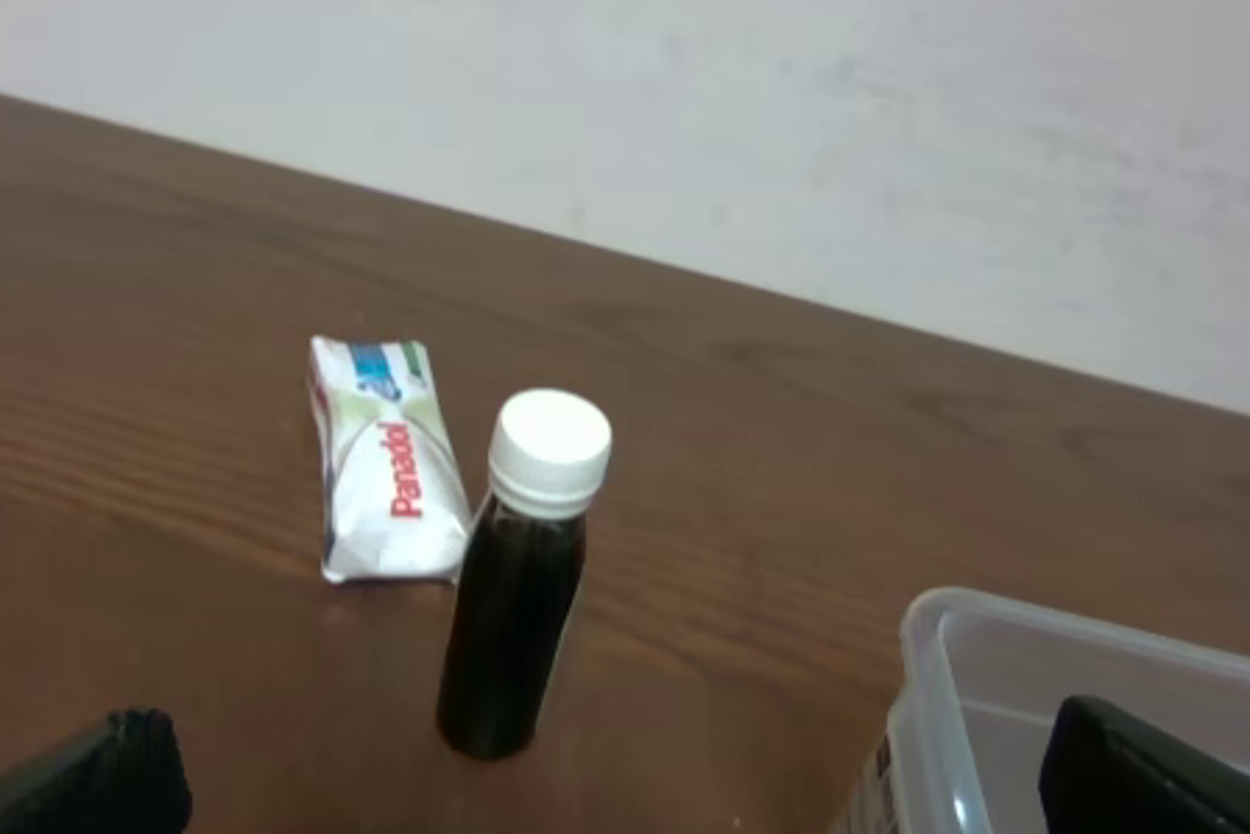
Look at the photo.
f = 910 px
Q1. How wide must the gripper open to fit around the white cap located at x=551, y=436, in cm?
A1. 2.8 cm

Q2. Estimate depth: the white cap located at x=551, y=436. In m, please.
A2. 0.222 m

